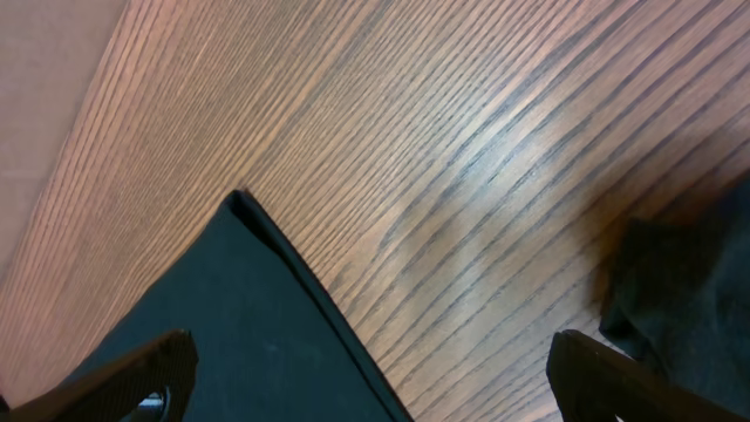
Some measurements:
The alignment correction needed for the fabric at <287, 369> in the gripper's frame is 2.2 inches left and 5.0 inches down.
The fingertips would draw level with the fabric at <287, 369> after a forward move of 4.3 inches.
